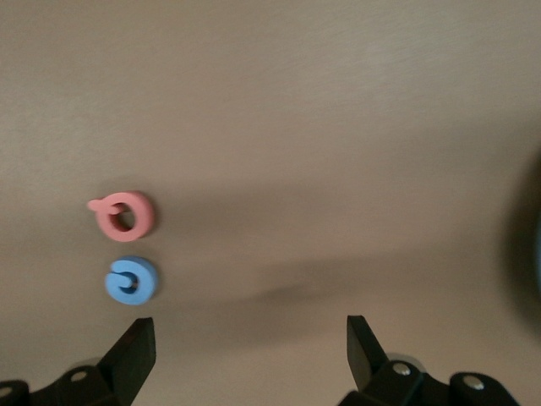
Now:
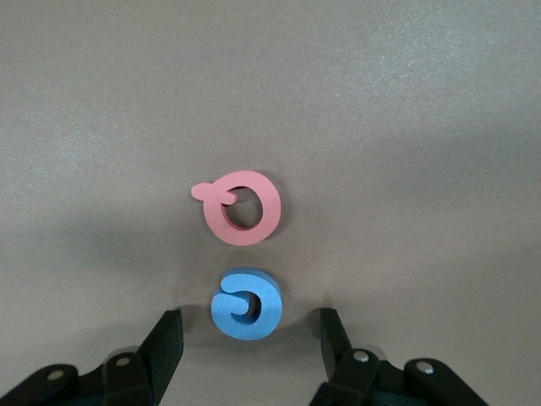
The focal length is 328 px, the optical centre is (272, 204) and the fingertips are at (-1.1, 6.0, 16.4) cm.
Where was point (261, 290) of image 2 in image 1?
[138, 271]
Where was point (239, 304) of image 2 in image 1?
[124, 280]
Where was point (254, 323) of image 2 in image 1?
[136, 293]
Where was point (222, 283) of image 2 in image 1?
[111, 266]
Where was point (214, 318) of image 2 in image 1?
[107, 290]
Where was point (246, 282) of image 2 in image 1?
[127, 265]
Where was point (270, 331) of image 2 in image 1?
[147, 298]
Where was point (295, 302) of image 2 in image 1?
[168, 279]
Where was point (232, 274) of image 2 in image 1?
[117, 260]
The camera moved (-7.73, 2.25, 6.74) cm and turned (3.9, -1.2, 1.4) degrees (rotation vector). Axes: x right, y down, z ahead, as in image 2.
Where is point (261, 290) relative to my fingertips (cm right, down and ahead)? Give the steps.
Match in image 1: (138, 271)
Lens distortion: small
Corrected for the turn = (138, 271) rotated by (-3.9, 1.2, -1.4) degrees = (146, 297)
Parallax in x = 146 - 261 = -115 px
Pixels from centre = 146 - 272 = -126 px
Depth = (focal length * move right - pixels from centre * move ahead) / parallax = (328 * (-7.73) - (-126) * 6.74) / (-115) = (-2535.44 - (-849.24)) / (-115) = -1686.2 / (-115) = 14.7 cm
Right of the camera = (x - centre x) * depth / focal length = (261 - 272) * 14.7 / 328 = -0.5 cm
Down from the camera = (y - centre y) * depth / focal length = (290 - 204) * 14.7 / 328 = 3.9 cm
Offset = (right, down, depth) - fingertips = (-0.5, 3.9, 14.7) - (-1.1, 6.0, 16.4) = (0.6, -2.1, -1.7) cm
Between the fingers? no
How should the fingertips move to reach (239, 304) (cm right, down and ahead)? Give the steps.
Match in image 1: (124, 280)
Lens distortion: small
Corrected for the turn = (124, 280) rotated by (-3.9, 1.2, -1.4) degrees = (132, 307)
Parallax in x = 132 - 239 = -107 px
Pixels from centre = 132 - 272 = -140 px
Depth = (focal length * move right - pixels from centre * move ahead) / parallax = (328 * (-7.73) - (-140) * 6.74) / (-107) = (-2535.44 - (-943.6)) / (-107) = -1591.84 / (-107) = 14.9 cm
Right of the camera = (x - centre x) * depth / focal length = (239 - 272) * 14.9 / 328 = -1.5 cm
Down from the camera = (y - centre y) * depth / focal length = (304 - 204) * 14.9 / 328 = 4.5 cm
Offset = (right, down, depth) - fingertips = (-1.5, 4.5, 14.9) - (-1.1, 6.0, 16.4) = (-0.4, -1.5, -1.5) cm
Between the fingers? maybe
